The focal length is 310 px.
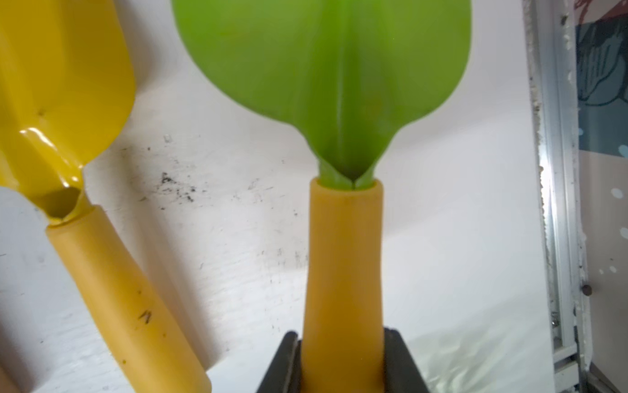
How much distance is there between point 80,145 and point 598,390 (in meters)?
0.431

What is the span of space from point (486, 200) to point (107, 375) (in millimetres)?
214

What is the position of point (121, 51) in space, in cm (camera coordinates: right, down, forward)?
(-6.8, -4.9, 11.2)

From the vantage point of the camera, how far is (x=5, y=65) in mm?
103

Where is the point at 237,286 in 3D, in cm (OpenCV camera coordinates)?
(-3.7, 4.1, 16.0)

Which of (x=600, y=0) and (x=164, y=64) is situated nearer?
(x=164, y=64)

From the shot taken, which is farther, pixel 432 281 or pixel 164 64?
pixel 432 281

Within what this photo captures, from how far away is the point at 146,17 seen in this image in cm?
12.2

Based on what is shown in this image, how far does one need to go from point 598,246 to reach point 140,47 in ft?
1.121

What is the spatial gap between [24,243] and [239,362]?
10.9 cm

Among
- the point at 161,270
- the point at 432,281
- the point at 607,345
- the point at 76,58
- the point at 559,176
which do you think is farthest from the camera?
the point at 607,345

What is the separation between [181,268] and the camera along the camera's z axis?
153 mm

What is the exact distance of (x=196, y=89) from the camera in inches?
5.21

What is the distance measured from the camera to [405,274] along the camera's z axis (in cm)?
17.3

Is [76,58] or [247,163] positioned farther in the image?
[247,163]

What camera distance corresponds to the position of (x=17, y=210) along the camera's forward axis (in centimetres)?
13.7

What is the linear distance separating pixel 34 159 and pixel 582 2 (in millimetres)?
317

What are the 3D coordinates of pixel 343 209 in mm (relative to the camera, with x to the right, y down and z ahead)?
(7, 3, 72)

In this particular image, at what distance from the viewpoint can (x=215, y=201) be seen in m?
0.147

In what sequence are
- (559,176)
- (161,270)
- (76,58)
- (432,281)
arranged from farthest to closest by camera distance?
(559,176), (432,281), (161,270), (76,58)

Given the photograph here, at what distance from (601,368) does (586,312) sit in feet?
0.183

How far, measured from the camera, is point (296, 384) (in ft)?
0.269

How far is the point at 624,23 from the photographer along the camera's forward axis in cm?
17.3
